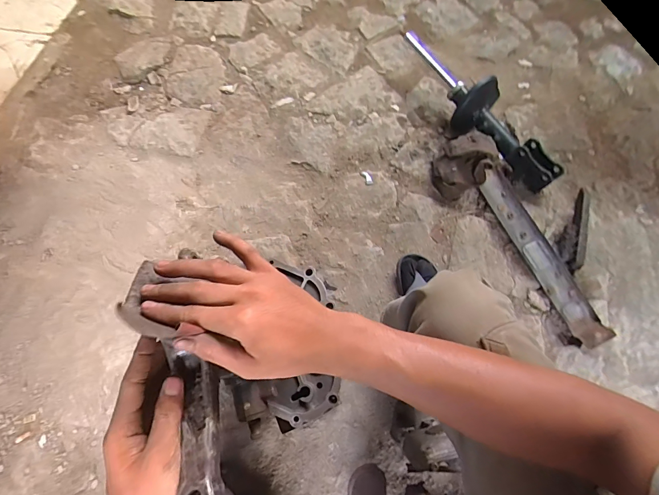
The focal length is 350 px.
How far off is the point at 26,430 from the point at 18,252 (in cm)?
42.7

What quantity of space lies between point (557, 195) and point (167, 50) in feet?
4.122

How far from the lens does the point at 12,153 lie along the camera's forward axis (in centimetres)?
97.0

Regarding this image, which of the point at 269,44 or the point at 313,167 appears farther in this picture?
the point at 269,44

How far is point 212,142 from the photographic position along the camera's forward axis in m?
1.004

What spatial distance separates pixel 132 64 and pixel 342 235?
89.8 centimetres

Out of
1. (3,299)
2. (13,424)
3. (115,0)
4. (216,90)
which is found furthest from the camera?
(115,0)

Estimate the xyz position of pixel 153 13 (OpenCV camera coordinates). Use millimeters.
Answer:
(-603, -797, 1180)

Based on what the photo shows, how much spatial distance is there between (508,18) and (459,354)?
4.036 feet

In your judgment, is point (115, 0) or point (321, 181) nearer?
point (321, 181)

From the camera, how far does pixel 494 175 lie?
2.922 feet

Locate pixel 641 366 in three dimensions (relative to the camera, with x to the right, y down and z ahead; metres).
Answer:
(0.692, 0.265, 0.767)

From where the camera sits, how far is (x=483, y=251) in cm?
88.1

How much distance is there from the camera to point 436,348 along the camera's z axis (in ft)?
0.944

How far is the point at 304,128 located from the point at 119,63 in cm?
66.0

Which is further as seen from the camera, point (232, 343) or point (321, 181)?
point (321, 181)

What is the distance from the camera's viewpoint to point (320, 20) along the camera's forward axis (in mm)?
1164

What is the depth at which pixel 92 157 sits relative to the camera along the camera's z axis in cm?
98.4

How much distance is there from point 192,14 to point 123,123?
18.63 inches

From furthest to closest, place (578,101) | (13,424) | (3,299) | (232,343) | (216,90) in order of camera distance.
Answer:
(216,90) > (578,101) > (3,299) > (13,424) > (232,343)

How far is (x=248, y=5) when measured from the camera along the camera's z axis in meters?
1.178

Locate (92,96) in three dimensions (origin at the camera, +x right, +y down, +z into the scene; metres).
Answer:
(-0.742, -0.473, 1.080)

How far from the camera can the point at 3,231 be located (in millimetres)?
903
